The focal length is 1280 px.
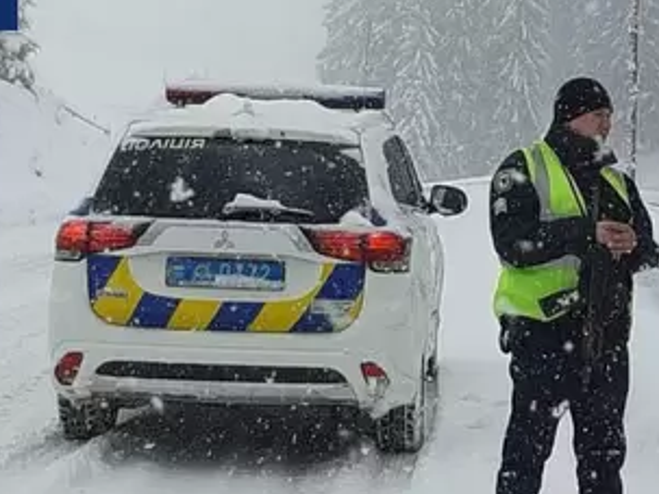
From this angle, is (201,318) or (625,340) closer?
(625,340)

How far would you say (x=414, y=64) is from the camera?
196ft

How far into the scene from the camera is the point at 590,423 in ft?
15.8

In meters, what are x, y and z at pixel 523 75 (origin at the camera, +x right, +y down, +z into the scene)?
(9.43, -8.39, 62.12)

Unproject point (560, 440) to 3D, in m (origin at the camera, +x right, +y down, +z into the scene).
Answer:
(1.29, 1.08, 7.07)

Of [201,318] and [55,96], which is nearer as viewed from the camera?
[201,318]

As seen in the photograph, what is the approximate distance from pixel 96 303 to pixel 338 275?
47.3 inches

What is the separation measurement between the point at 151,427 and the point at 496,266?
8408mm

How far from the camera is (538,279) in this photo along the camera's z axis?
185 inches

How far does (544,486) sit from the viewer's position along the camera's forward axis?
6253mm

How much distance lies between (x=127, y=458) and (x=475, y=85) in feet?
192

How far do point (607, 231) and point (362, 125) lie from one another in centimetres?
278

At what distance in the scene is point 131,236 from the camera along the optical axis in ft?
21.0

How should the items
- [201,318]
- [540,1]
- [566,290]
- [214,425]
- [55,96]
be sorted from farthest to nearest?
[540,1]
[55,96]
[214,425]
[201,318]
[566,290]

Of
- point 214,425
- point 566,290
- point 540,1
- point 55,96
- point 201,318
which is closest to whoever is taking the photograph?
point 566,290

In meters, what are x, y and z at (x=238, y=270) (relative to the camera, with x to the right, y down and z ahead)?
(-0.44, 0.12, 6.33)

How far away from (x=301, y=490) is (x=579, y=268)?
2.23 metres

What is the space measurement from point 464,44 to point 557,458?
5811 cm

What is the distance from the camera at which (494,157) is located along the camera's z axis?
64972mm

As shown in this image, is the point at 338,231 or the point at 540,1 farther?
the point at 540,1

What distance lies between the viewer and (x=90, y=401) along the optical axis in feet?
22.2

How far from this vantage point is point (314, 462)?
6.85 meters

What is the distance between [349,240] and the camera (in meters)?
6.35
